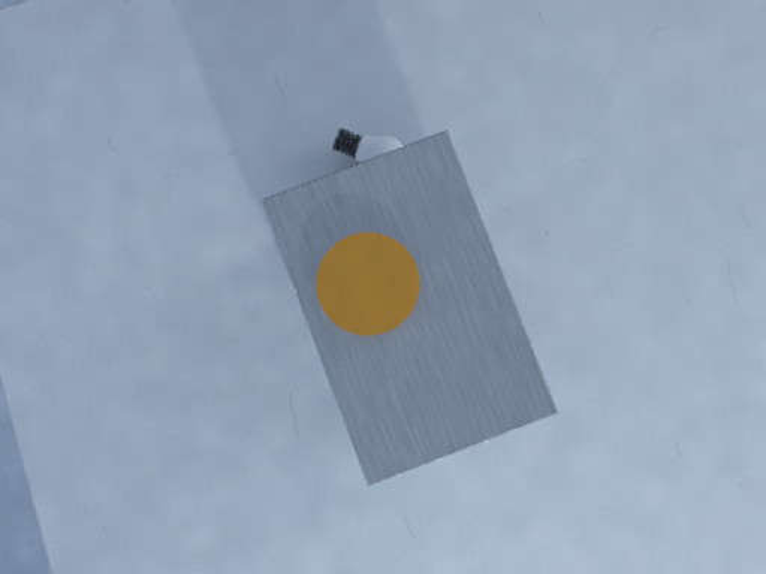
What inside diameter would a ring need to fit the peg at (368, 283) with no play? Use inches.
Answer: 1.4
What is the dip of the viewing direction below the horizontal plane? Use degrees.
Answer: 87
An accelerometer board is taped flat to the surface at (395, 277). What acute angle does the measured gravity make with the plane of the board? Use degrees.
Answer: 90
